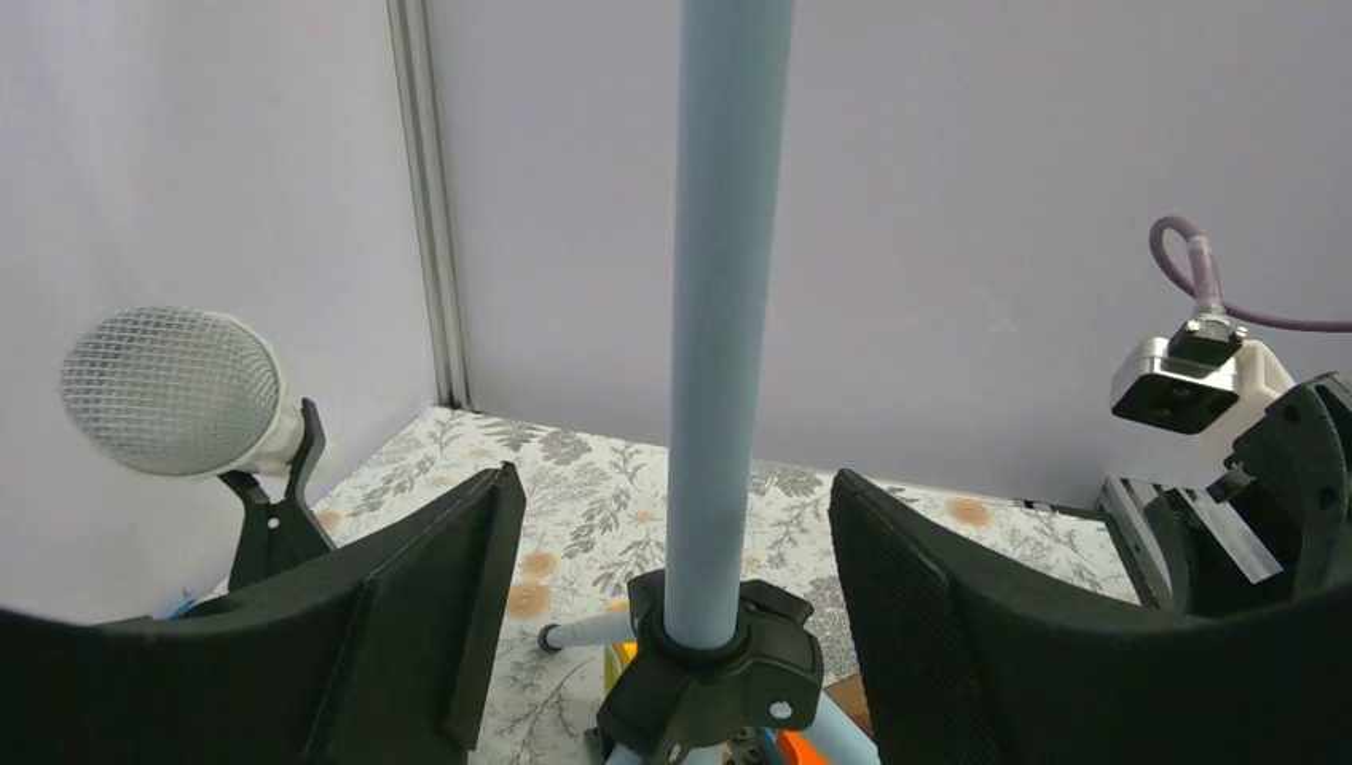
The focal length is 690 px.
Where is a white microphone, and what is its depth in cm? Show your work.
Position in the image: (176, 402)
Edges: (182, 308), (182, 477)
Span in pixels = 477 − 308 = 169 px
True span ≈ 4.6 cm
Depth = focal length × true span ÷ span in pixels = 690 × 4.6 ÷ 169 = 18.8 cm
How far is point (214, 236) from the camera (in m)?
0.496
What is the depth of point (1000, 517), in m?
0.635
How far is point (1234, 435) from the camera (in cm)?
30.0
